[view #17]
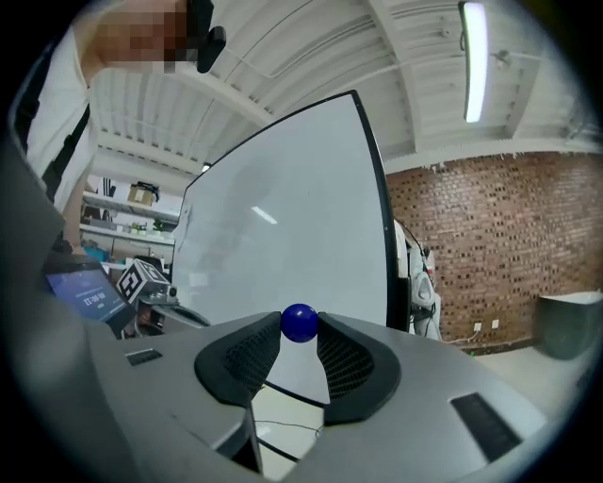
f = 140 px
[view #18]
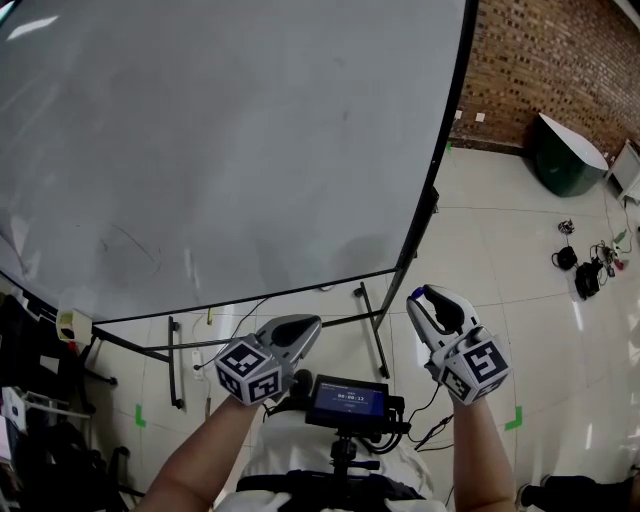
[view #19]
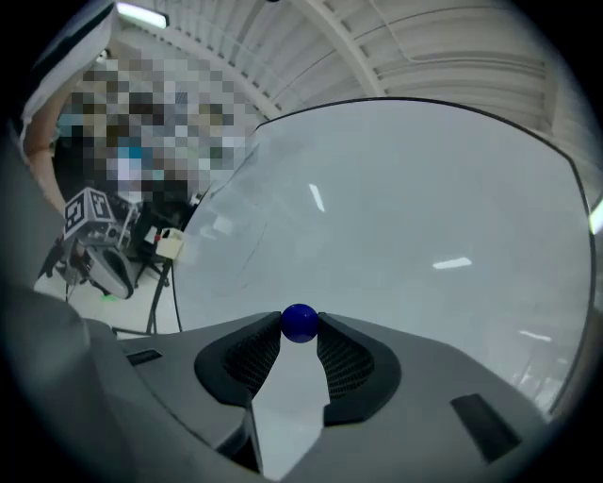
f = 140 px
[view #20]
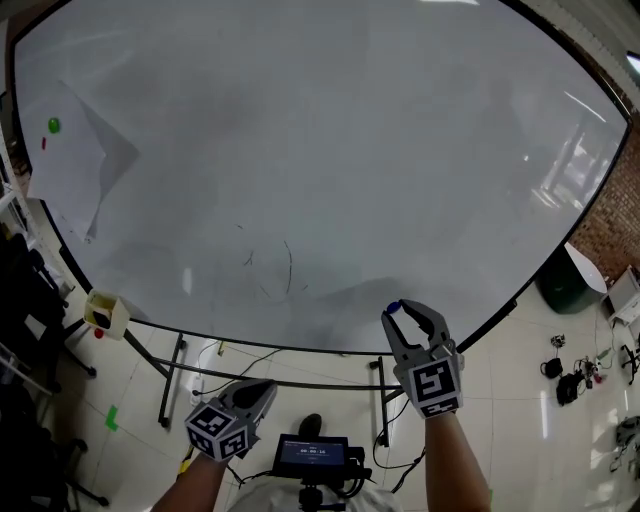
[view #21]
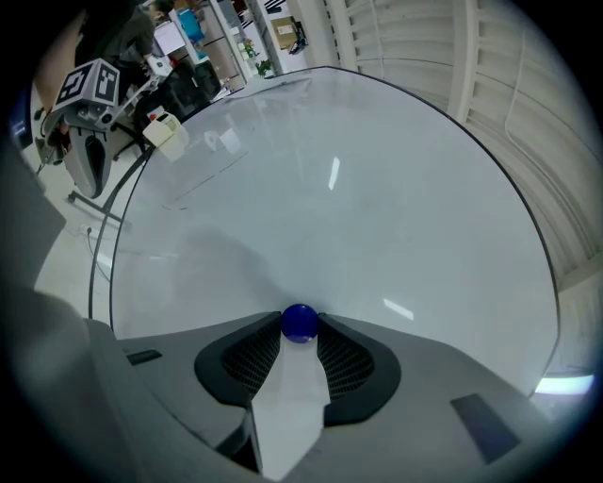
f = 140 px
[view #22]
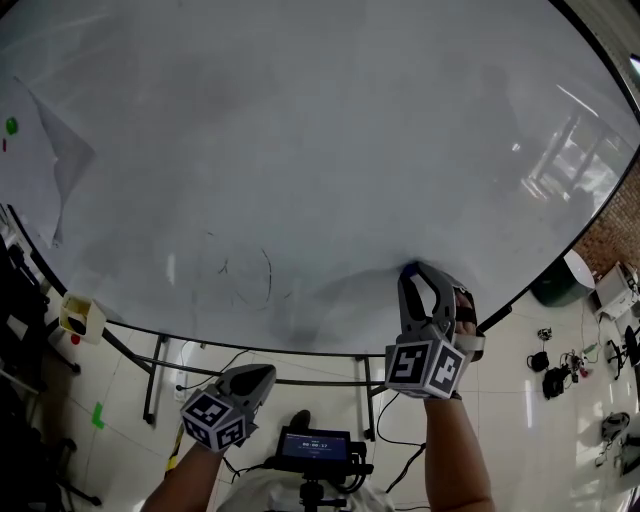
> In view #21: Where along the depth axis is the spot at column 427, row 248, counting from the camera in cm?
11.1 cm
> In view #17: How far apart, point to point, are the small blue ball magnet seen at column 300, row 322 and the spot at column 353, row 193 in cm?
27.0 cm
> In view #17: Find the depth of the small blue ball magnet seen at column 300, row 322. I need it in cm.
10.2 cm
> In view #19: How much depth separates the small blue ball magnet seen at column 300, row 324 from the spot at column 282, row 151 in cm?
29.8 cm
